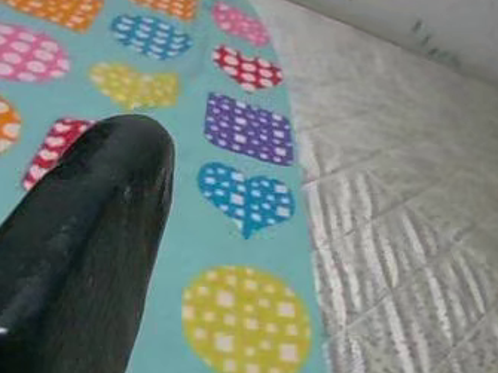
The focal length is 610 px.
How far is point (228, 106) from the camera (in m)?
0.872
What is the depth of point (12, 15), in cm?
80.0
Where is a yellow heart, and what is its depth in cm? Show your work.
Position in the image: (134, 89)
Opposite edges: (92, 80), (176, 96)
Apparent size = sqrt((176 - 92)^2 + (96 - 80)^2) = 86 px
True size: about 11.0 cm
Depth = focal length * true size / apparent size = 610 * 11.0 / 86 = 78.0 cm
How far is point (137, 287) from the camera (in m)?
0.085
